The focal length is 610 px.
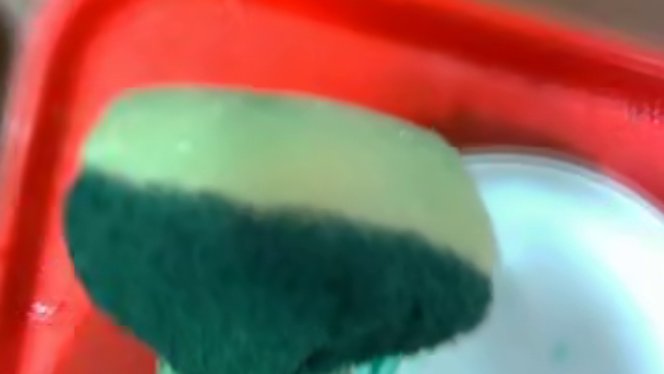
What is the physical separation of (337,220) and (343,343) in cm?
1.5

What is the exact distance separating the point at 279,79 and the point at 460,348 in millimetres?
109

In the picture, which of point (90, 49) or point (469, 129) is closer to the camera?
point (90, 49)

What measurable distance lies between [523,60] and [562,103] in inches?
0.87

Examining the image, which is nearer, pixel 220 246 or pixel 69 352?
pixel 220 246

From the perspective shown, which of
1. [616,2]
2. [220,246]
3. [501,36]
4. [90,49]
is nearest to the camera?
[220,246]

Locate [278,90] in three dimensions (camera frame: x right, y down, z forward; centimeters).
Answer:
(-1.7, -3.0, 19.0)

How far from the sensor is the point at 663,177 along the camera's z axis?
0.743 feet

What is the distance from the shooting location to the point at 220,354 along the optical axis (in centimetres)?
7.0

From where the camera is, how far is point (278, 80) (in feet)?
0.622

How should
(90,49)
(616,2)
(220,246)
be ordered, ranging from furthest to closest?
(616,2) → (90,49) → (220,246)

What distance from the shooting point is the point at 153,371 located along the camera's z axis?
7.45 inches

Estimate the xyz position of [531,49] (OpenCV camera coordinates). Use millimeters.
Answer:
(62, -44, 201)

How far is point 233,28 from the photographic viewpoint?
0.184 m

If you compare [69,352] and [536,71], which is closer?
[69,352]

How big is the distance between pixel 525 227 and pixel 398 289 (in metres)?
0.152

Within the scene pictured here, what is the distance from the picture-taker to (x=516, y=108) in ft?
0.689

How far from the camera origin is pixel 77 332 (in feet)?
0.596

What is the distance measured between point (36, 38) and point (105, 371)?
106mm

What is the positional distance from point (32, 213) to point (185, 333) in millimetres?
122

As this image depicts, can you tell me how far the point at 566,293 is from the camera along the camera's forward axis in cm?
21.9

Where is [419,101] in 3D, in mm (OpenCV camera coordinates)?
(28, -28, 201)

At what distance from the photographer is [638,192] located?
22.5 cm
